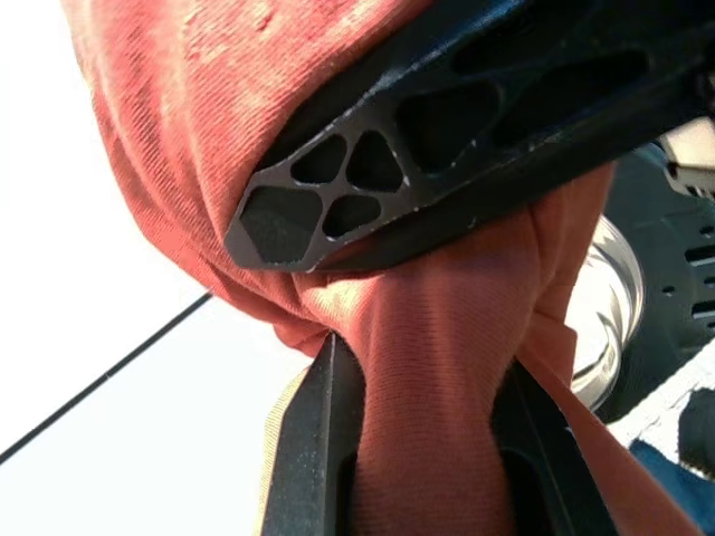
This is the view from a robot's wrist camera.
Pick the nearer of pixel (x=241, y=434) and pixel (x=522, y=323).
1) pixel (x=241, y=434) 2) pixel (x=522, y=323)
Answer:
2
Estimate, in the real 3D scene, the distance from pixel (x=522, y=323) to pixel (x=241, y=434).
1) 1120 millimetres 2) 1812 millimetres 3) 692 millimetres 4) 428 millimetres
Answer:
1
Estimate how far from the lens pixel (x=130, y=357) is.
1) 1638 millimetres 2) 3482 millimetres 3) 363 millimetres 4) 771 millimetres
Answer:
1
